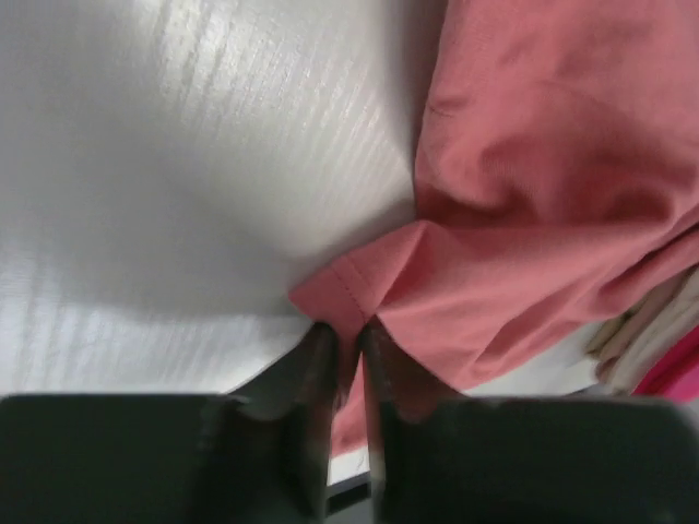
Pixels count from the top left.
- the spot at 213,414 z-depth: 1.3 inches
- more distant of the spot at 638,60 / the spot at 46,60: the spot at 638,60
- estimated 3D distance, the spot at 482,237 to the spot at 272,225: 3.4 inches
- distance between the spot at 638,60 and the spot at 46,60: 7.0 inches
